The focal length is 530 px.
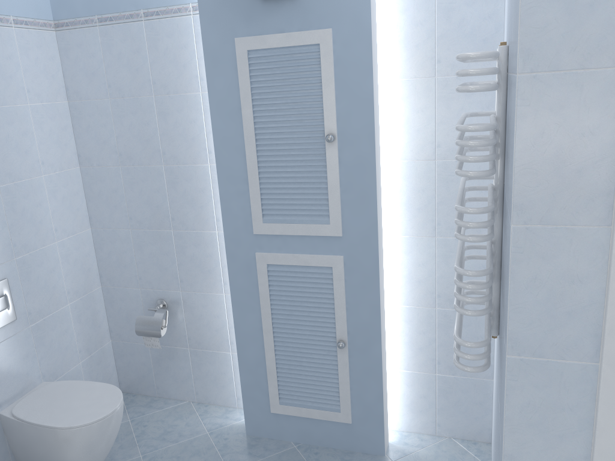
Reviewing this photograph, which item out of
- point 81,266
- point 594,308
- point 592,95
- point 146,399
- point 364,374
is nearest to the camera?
point 592,95

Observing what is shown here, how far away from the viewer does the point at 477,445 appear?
2.48 m

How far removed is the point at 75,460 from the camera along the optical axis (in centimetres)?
226

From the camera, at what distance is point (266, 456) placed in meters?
2.51

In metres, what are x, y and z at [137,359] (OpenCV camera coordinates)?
(-0.96, 0.73, 3.02)

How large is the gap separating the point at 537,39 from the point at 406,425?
202 cm

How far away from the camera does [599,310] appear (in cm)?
121

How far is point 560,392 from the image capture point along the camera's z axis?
1.29 metres

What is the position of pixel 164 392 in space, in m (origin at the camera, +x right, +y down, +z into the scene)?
(-0.81, 0.92, 3.03)

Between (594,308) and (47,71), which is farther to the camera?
(47,71)

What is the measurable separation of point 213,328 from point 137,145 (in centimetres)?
101

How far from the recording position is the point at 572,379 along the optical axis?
1274mm

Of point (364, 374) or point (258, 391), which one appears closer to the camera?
point (364, 374)

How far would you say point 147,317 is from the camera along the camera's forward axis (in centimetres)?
276

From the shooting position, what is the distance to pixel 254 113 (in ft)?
7.18

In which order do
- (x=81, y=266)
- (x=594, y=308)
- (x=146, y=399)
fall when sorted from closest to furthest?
(x=594, y=308)
(x=81, y=266)
(x=146, y=399)

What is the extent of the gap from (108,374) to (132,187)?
3.64 ft

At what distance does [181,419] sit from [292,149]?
1.61 meters

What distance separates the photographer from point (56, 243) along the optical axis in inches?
104

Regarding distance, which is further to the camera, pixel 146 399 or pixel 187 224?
pixel 146 399

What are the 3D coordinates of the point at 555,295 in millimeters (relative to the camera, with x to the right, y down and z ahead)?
(575, 151, 1232)

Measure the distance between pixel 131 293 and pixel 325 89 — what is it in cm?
160

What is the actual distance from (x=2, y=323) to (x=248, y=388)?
1.14 metres
